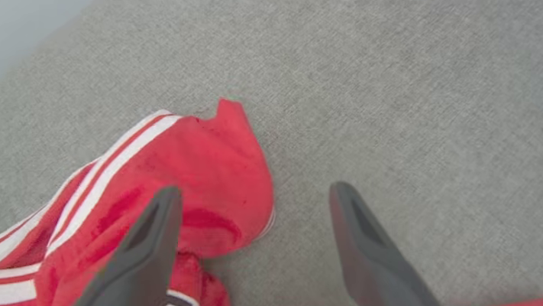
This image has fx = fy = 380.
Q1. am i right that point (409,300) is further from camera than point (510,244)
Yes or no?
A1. No

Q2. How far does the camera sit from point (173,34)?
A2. The camera is 10.8in from point (173,34).

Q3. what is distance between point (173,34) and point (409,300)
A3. ~10.1in

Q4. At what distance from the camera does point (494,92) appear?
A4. The depth is 8.4in.

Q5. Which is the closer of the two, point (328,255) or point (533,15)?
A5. Looks like point (328,255).

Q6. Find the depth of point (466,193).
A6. Close to 7.5in.

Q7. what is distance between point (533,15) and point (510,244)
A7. It's about 5.9in.

